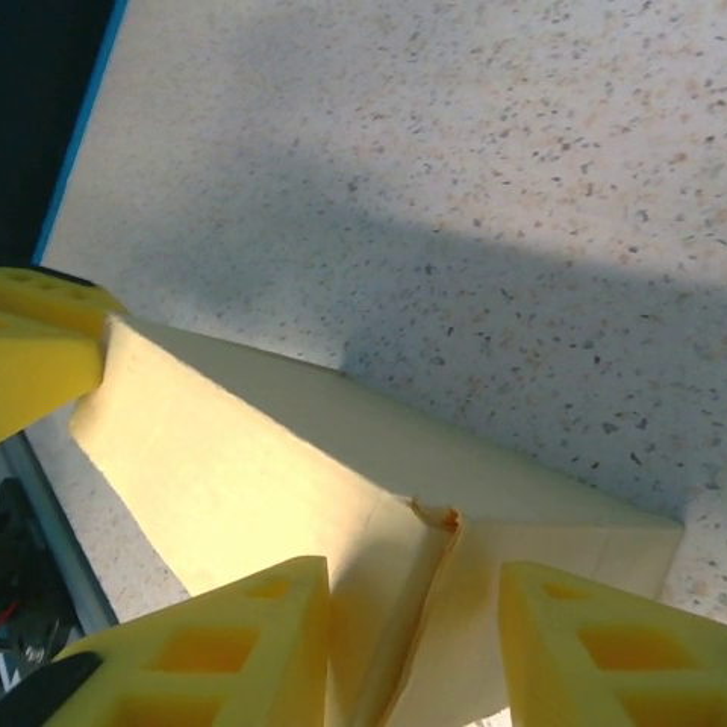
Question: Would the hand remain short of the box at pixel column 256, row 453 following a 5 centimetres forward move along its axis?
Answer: no

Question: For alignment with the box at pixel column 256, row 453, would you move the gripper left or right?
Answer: The answer is left.

